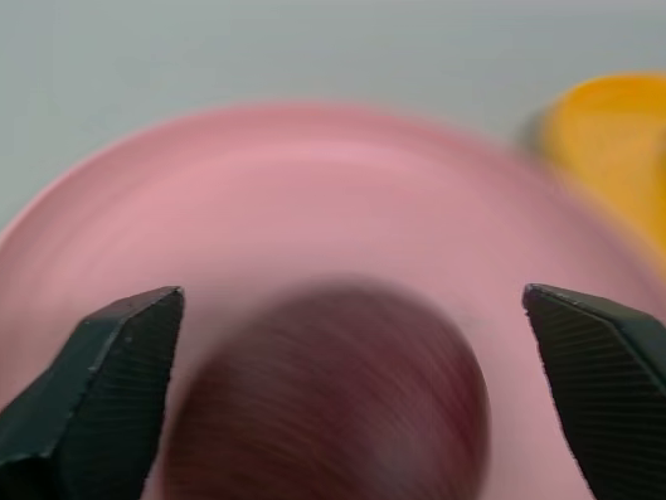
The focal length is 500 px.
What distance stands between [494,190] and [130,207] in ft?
0.440

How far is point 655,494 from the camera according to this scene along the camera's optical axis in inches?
2.62

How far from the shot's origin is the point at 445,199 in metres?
0.192

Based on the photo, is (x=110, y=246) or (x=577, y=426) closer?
(x=577, y=426)

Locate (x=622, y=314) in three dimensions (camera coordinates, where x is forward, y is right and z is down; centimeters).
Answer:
(8.0, 4.6, 1.0)

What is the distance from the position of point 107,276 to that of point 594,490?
0.435 ft

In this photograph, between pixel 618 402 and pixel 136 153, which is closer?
pixel 618 402

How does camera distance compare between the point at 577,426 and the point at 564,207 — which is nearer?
the point at 577,426

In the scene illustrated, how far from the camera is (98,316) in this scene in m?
0.077

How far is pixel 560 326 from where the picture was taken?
0.300ft

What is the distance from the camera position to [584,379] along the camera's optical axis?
83mm

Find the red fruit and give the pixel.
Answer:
(326, 422)

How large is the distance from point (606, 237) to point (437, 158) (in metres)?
0.069

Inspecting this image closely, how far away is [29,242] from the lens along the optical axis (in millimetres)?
141

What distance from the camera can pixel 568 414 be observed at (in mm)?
88

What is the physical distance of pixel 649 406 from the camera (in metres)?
0.067

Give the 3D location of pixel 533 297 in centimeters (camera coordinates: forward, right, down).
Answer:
(10.2, 4.1, 1.0)

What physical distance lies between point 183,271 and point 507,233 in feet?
0.379
